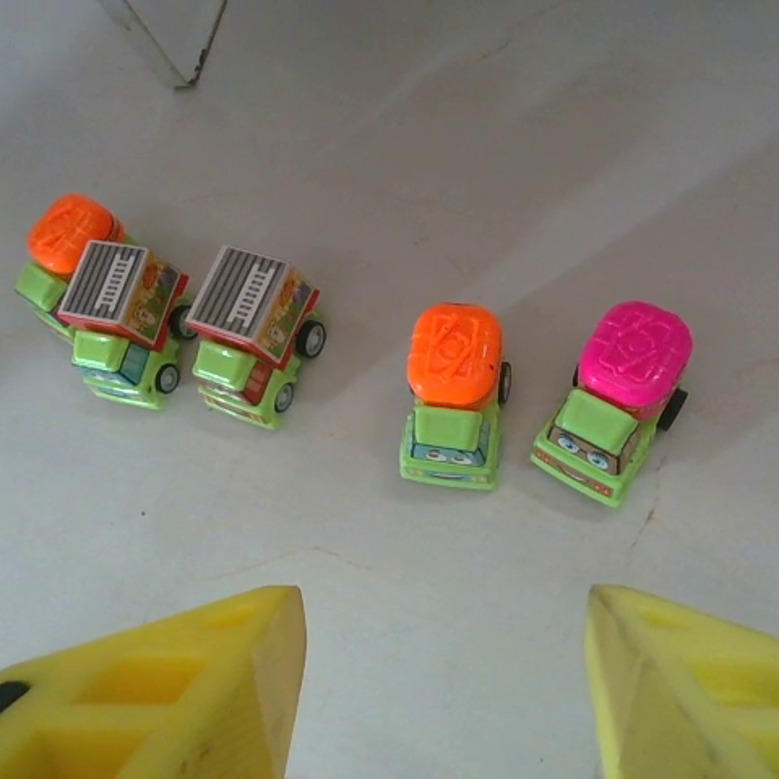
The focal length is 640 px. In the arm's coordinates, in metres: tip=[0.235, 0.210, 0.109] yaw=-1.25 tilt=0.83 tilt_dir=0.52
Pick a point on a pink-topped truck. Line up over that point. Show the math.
Pink-topped truck: pixel (625, 396)
Spot straight below the gripper: (514, 618)
Offset right in the image ≈ 0.033 m
Offset up in the image ≈ 0.053 m
Image right, in the arm's axes = (cos(yaw), sin(yaw)) = (cos(-1.25), sin(-1.25)) = (0.315, -0.949)
Image up, in the arm's axes = (-sin(yaw), cos(yaw)) = (0.949, 0.315)
Move = offset right × image right + offset up × image up = 0.033 × (0.315, -0.949) + 0.053 × (0.949, 0.315) = (0.061, -0.015) m
Target = tip + move = (0.235, 0.210) + (0.061, -0.015) = (0.296, 0.195) m
Length of the move = √(0.061² + (-0.015)²) = 0.063 m
Lined up before moving (within 0.02 m)? 0.063 ≥ 0.02, so no
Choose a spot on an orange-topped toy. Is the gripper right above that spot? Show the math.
Orange-topped toy: pixel (460, 377)
Spot straight below the gripper: (514, 618)
Offset right in the image ≈ -0.009 m
Offset up in the image ≈ 0.061 m
Image right, in the arm's axes = (cos(yaw), sin(yaw)) = (cos(-1.25), sin(-1.25)) = (0.315, -0.949)
Image up, in the arm's axes = (-sin(yaw), cos(yaw)) = (0.949, 0.315)
Move = offset right × image right + offset up × image up = -0.009 × (0.315, -0.949) + 0.061 × (0.949, 0.315) = (0.055, 0.028) m
Target = tip + move = (0.235, 0.210) + (0.055, 0.028) = (0.290, 0.238) m
Length of the move = √(0.055² + 0.028²) = 0.062 m
Lined up (within 0.02 m)? 0.062 ≥ 0.02, so no
